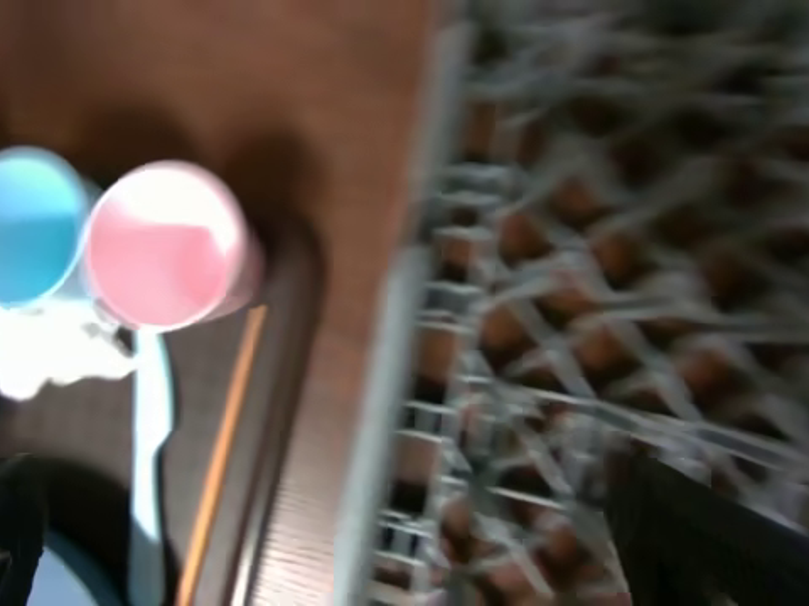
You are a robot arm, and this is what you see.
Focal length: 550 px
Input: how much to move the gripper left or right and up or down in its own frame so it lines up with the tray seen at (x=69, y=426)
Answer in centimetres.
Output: left by 16.2, then down by 14.1
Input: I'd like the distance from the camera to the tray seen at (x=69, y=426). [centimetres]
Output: 33.9
